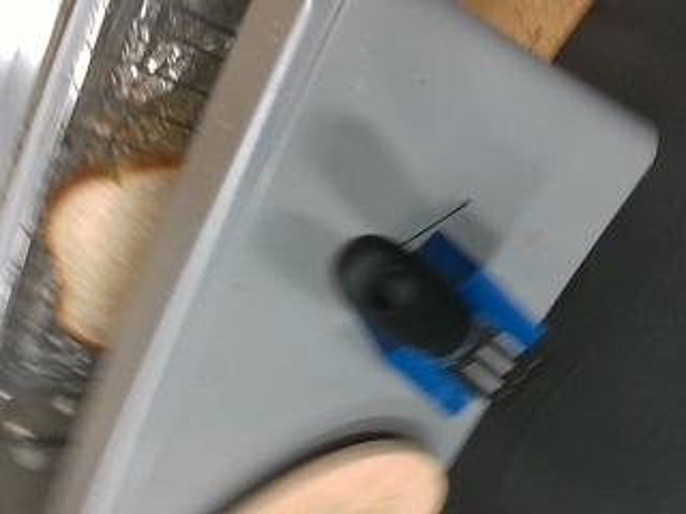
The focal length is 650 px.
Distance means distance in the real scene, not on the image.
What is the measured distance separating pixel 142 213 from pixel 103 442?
0.108 meters

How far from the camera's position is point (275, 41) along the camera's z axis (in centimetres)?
20.0

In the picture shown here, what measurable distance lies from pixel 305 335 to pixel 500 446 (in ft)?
0.988

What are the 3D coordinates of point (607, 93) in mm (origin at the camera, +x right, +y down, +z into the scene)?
(196, -124, 509)

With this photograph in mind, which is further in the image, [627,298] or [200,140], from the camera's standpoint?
[627,298]

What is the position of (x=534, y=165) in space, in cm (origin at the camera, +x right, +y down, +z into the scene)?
(7.3, -3.6, 26.6)

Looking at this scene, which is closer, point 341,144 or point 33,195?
point 341,144

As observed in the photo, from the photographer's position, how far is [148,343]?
236 millimetres

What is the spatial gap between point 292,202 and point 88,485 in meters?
0.141

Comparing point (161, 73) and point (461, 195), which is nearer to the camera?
point (461, 195)

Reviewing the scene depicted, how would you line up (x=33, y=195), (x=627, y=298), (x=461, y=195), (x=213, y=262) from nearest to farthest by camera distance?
1. (x=213, y=262)
2. (x=461, y=195)
3. (x=33, y=195)
4. (x=627, y=298)

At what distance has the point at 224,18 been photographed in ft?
1.171

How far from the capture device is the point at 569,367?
0.475 meters

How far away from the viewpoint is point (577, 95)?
260 mm

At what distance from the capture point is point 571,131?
0.870 ft

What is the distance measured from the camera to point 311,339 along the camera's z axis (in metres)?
0.261

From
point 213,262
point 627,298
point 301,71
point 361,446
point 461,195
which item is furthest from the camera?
point 627,298

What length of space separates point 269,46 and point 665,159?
35.7cm

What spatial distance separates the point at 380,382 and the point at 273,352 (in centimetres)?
6.1

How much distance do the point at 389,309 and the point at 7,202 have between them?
0.258 metres

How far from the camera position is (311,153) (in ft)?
0.711

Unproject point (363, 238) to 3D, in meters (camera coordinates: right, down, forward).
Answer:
(0.003, -0.004, 0.172)

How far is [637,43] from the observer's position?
500 mm
